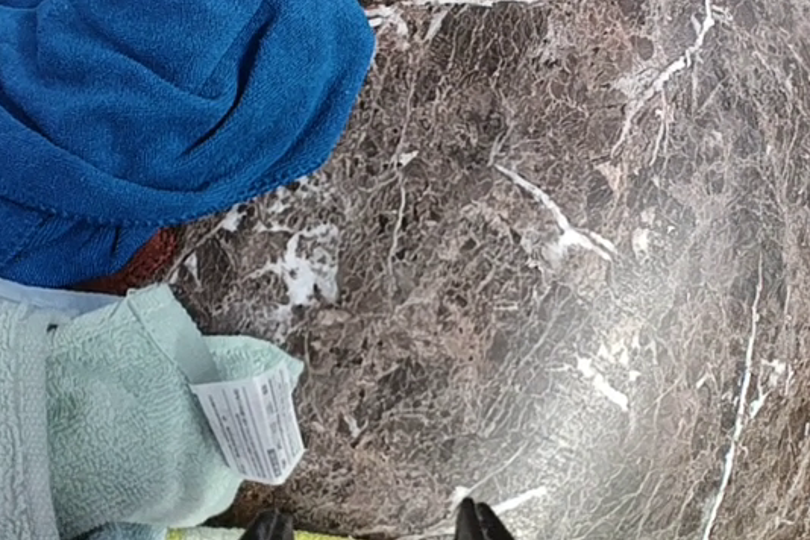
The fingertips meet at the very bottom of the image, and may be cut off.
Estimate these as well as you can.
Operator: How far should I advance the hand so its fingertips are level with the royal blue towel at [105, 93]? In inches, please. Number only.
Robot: 4
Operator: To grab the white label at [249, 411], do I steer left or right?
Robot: left
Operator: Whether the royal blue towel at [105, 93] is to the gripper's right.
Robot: No
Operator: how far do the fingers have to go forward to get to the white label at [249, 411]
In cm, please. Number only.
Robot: 4
